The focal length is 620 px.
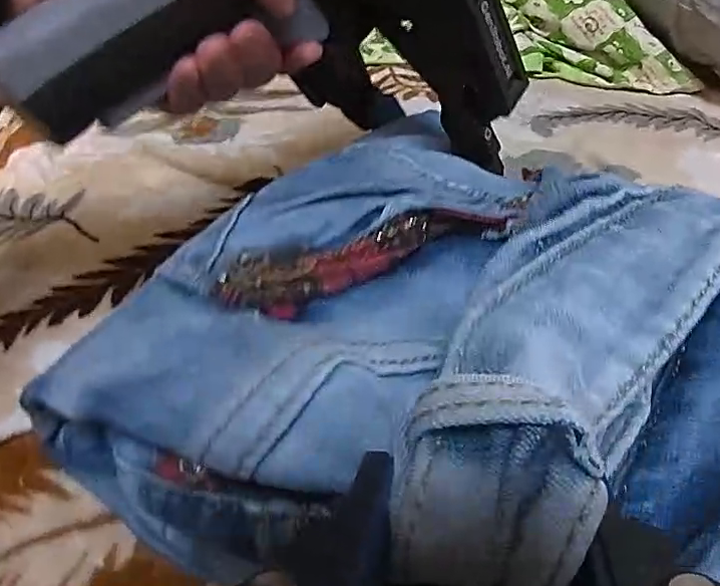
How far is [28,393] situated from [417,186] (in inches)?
5.63

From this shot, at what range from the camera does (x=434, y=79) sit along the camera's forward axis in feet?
0.75

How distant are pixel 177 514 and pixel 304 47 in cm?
14.8

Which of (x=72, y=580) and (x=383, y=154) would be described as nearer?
(x=72, y=580)

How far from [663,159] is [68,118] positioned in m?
0.35

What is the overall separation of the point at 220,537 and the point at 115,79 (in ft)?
0.40

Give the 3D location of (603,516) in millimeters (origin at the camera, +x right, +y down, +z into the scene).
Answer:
(38, 36, 88)

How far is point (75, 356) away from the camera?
16.2cm

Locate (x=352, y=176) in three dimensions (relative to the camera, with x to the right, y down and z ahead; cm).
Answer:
(-0.3, -4.2, 22.2)

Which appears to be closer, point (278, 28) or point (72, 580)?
point (72, 580)

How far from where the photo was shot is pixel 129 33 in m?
0.15

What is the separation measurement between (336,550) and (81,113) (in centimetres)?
13.1

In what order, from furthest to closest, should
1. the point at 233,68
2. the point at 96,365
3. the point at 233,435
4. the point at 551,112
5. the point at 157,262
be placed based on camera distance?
the point at 551,112 → the point at 157,262 → the point at 233,68 → the point at 96,365 → the point at 233,435

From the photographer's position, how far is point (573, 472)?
3.46 inches

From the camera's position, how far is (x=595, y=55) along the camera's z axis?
50.6cm

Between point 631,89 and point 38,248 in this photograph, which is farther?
point 631,89

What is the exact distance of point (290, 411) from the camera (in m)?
0.13

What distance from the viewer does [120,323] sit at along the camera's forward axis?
173 millimetres

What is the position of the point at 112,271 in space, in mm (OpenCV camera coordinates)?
(-123, -11, 288)

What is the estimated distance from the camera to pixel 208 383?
5.68 inches

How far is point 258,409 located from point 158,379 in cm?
3.2

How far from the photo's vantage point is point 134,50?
15.6 cm

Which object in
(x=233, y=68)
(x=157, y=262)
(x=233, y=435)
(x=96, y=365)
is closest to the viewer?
(x=233, y=435)
